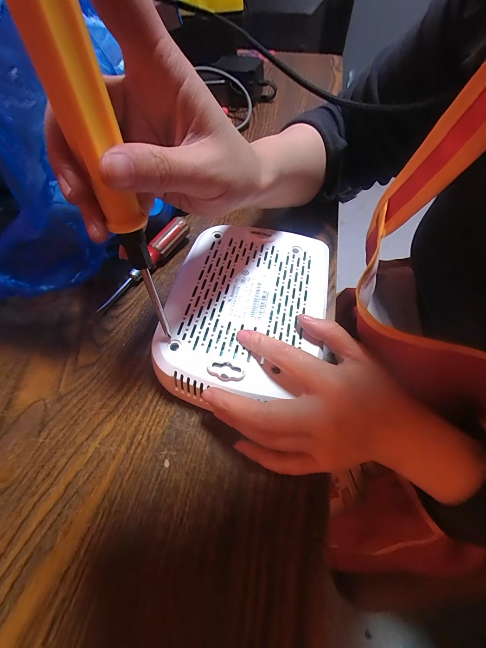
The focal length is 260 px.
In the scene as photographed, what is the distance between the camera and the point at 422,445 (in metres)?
0.170

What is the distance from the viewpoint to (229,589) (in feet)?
0.500

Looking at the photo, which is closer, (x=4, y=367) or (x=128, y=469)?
(x=128, y=469)

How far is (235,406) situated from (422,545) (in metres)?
0.306

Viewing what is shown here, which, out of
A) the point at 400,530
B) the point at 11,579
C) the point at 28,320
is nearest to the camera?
the point at 11,579

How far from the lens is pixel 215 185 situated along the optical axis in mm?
136

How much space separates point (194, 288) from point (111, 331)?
3.70 inches

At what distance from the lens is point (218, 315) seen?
8.07 inches

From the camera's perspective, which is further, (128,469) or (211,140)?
(128,469)

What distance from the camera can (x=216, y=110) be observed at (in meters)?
0.129

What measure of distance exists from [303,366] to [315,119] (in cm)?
22.8

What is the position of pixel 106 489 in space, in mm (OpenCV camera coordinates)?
(-93, 113, 178)

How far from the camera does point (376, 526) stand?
0.294 metres

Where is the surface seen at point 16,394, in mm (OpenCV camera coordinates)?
(-185, 58, 213)

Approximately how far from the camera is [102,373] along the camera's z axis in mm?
222

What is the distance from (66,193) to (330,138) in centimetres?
23.0

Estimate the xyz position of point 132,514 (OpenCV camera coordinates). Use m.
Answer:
(-0.072, 0.125, 0.171)

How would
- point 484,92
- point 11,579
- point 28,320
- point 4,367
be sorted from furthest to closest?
point 28,320, point 4,367, point 11,579, point 484,92

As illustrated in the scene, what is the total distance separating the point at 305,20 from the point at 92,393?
4.846 feet

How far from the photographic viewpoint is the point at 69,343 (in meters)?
0.240

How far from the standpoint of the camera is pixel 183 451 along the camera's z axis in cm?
18.9

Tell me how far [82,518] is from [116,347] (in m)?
0.124

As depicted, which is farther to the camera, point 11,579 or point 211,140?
point 11,579
